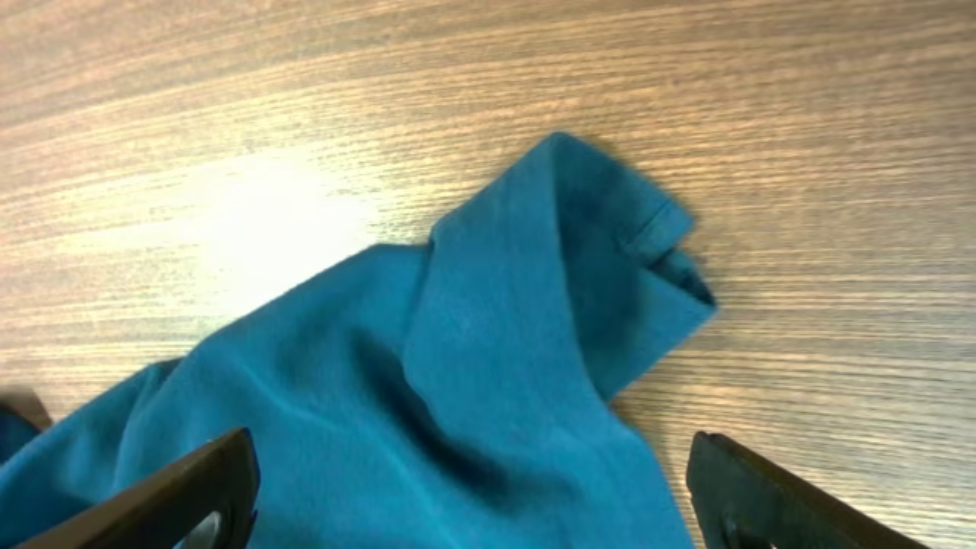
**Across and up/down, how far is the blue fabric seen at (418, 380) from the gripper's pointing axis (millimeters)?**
Left by 26 mm, down by 47 mm

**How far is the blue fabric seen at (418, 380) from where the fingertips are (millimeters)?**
Approx. 101 mm

